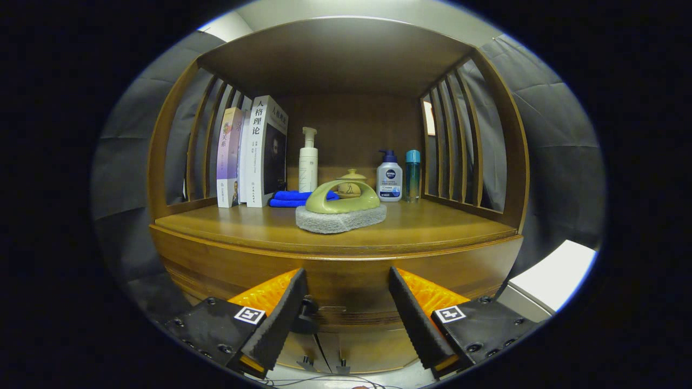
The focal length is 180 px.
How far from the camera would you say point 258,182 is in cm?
30.1

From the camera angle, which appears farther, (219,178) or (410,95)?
(410,95)

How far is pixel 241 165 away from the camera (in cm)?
30.6

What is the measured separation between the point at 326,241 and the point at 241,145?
0.302m

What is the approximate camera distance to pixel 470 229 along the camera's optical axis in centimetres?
18.1

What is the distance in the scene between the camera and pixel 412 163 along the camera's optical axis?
1.309 ft

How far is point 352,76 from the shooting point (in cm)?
34.2

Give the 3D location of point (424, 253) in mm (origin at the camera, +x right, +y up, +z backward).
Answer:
(68, -54, -146)

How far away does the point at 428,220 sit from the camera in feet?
0.771

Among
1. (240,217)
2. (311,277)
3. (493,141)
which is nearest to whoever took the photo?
(311,277)

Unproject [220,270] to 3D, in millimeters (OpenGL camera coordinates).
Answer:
(-140, -86, -138)

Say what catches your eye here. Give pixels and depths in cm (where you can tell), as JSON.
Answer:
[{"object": "white pump bottle", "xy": [308, 162], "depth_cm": 37.5}, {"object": "small dark knob", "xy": [307, 316]}, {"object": "bench", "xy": [421, 229], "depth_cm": 19.1}, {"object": "lid", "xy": [352, 175], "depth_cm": 40.6}, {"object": "folded blue cloth", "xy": [292, 196], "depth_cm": 32.6}, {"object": "scrub brush", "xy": [341, 208], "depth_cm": 19.4}]

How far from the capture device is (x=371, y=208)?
0.224 meters

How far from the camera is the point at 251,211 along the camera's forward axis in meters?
0.271

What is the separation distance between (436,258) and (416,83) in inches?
19.06

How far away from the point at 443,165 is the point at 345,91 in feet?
1.216

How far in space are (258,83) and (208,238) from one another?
1.499ft

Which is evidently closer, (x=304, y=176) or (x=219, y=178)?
(x=219, y=178)
